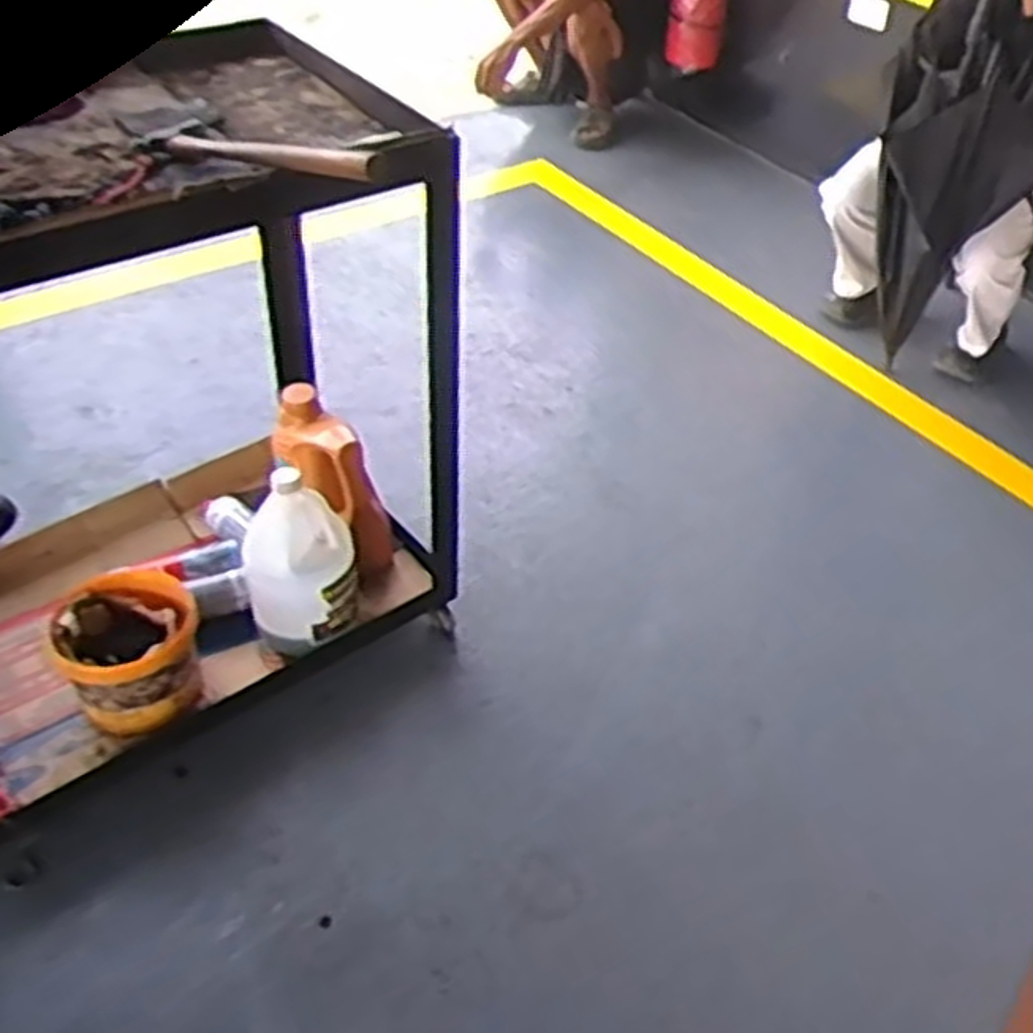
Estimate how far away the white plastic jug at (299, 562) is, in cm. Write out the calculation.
Edges: (275, 469), (320, 645)
True size ≈ 25.2 cm
Size in pixels = √((320 − 275)² + (645 − 469)²) = 182 px
Focal length ≈ 1090 px
Distance = focal length × true size ÷ size in pixels = 1090 × 25.2 ÷ 182 = 150.9 cm
